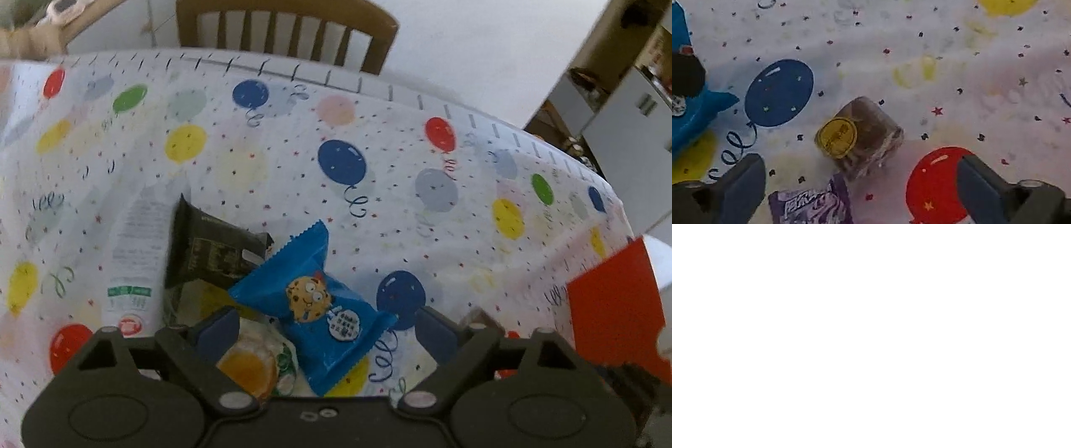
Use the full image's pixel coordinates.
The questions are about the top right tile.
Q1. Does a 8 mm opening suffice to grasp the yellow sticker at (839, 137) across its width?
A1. no

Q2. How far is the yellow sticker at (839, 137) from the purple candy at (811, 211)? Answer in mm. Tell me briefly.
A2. Just about 37 mm.

